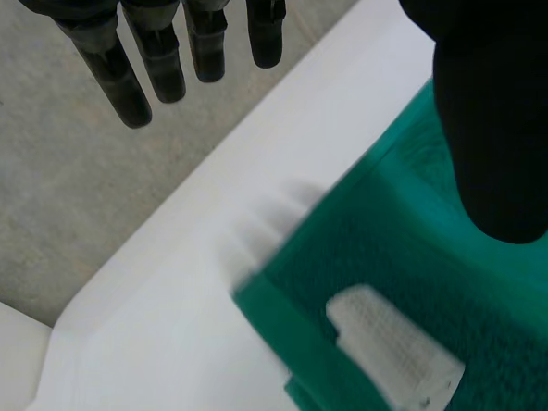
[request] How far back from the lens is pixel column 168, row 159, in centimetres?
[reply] About 51.7cm.
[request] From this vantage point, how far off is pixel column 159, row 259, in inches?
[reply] About 15.5in.
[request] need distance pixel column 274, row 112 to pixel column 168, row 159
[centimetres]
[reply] About 16.6cm.
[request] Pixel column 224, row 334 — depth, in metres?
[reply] About 0.239m.
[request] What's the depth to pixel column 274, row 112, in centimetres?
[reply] About 47.3cm.
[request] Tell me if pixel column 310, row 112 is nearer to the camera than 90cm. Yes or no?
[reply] Yes.
